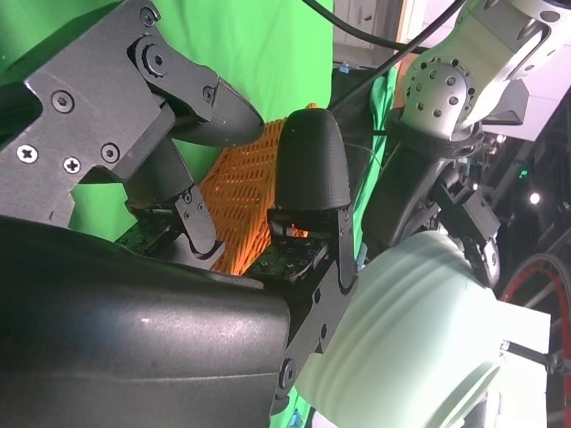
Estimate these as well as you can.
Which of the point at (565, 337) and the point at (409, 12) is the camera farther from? the point at (565, 337)
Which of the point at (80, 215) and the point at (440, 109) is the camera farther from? the point at (440, 109)
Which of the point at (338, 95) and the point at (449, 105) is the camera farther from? the point at (338, 95)
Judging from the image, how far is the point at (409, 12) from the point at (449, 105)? about 2.07 metres
